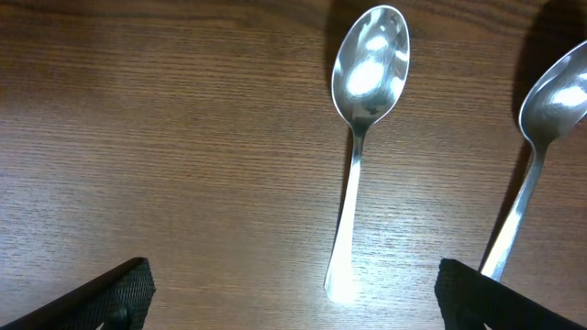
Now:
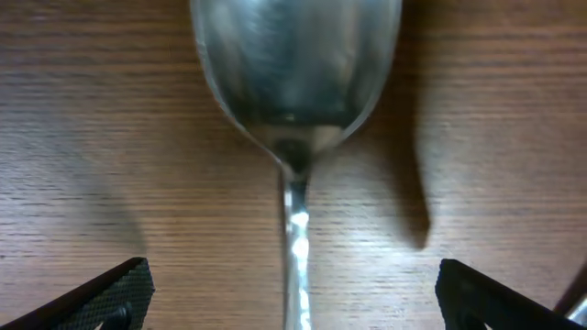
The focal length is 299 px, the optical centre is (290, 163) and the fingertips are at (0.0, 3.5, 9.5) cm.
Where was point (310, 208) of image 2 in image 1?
[362, 157]
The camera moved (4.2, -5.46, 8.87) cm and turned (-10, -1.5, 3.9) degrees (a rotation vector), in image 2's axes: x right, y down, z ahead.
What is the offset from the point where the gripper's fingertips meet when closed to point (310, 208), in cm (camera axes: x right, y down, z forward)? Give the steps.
Same point in image 1: (362, 157)
Lens distortion: small
Without the rotation = (362, 157) rotated by (10, 1.5, -3.9) degrees = (370, 99)
Disparity in y = 99 - 208 = -109 px
Pixels from centre = 99 - 163 = -64 px
Depth = (focal length × move down - pixels from centre × move ahead) / disparity = (299 × (-5.46) - (-64) × 8.87) / (-109) = (-1632.54 - (-567.68)) / (-109) = -1064.86 / (-109) = 9.8 cm
Right of the camera = (x - centre x) × depth / focal length = (310 - 290) × 9.8 / 299 = 0.7 cm
Down from the camera = (y - centre y) × depth / focal length = (208 - 163) × 9.8 / 299 = 1.5 cm
Offset = (right, down, depth) - fingertips = (0.7, 1.5, 9.8) - (0.0, 3.5, 9.5) = (0.7, -2.0, 0.3) cm
If I closed now, would that point be between the fingertips? maybe
